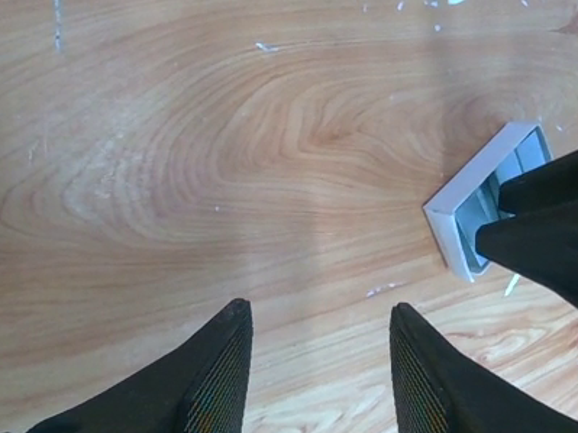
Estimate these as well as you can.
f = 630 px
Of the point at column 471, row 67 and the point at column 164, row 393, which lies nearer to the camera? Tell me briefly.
That's the point at column 164, row 393.
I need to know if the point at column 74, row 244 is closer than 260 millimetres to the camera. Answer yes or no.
yes
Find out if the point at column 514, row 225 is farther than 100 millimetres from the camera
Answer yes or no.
yes
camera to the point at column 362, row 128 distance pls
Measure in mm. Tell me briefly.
198 millimetres.
